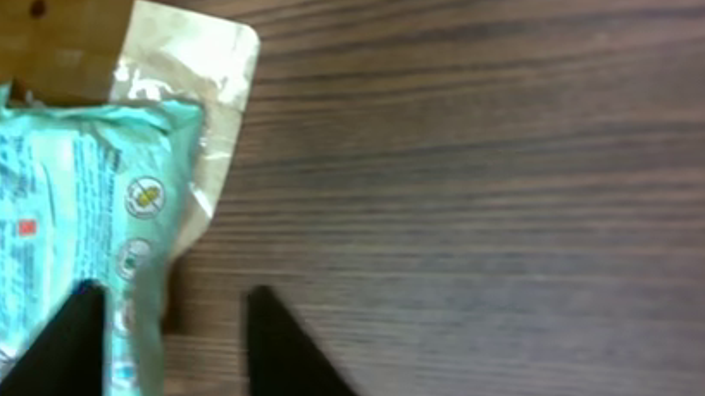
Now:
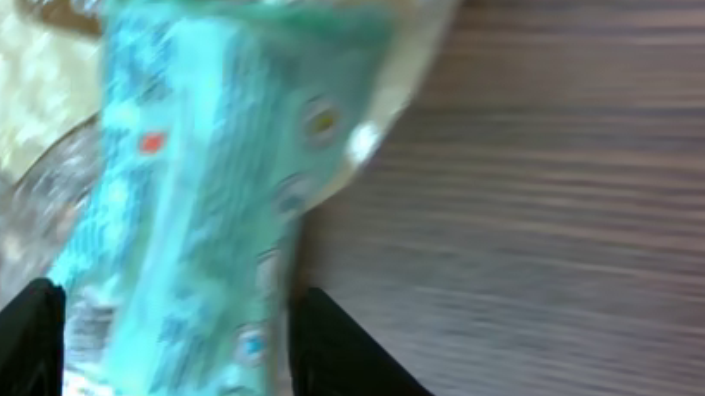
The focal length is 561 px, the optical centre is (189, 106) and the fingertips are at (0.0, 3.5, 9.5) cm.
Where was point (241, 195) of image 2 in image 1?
[100, 259]
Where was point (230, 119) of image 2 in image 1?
[84, 200]
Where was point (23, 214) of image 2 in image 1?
out of view
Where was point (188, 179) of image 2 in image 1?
[61, 251]
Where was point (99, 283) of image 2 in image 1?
[7, 340]
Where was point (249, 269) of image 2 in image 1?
[112, 315]
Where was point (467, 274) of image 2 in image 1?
[305, 291]
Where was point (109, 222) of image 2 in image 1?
[8, 291]
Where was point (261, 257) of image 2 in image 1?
[118, 305]
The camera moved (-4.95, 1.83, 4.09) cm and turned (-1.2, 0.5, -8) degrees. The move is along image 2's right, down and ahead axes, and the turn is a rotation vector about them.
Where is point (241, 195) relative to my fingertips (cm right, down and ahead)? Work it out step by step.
In image 1: (100, 259)
Lens distortion: small
Corrected for the turn = (100, 259) rotated by (1.2, -0.5, 8) degrees = (76, 233)
Parallax in x = 76 - 241 = -165 px
Pixels from centre = 76 - 189 = -113 px
Depth = (focal length · move right - pixels from centre · move ahead) / parallax = (561 · (-4.95) - (-113) · 4.09) / (-165) = (-2776.95 - (-462.17)) / (-165) = -2314.78 / (-165) = 14.0 cm
Right of the camera = (x - centre x) · depth / focal length = (241 - 189) · 14.0 / 561 = 1.3 cm
Down from the camera = (y - centre y) · depth / focal length = (195 - 106) · 14.0 / 561 = 2.2 cm
Offset = (right, down, depth) - fingertips = (1.3, 2.2, 14.0) - (0.0, 3.5, 9.5) = (1.3, -1.3, 4.5) cm
Would the fingertips close on that exact spot? no
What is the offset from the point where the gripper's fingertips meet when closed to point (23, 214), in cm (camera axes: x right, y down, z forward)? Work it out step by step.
In image 1: out of view, so can't triangulate
Depth by eye ≈ 17.3 cm
Right of the camera = (x - centre x) · depth / focal length = (23 - 189) · 17.3 / 561 = -5.1 cm
Down from the camera = (y - centre y) · depth / focal length = (214 - 106) · 17.3 / 561 = 3.3 cm
Offset = (right, down, depth) - fingertips = (-5.1, 3.3, 17.3) - (0.0, 3.5, 9.5) = (-5.1, -0.2, 7.8) cm
Would the fingertips close on that exact spot? no
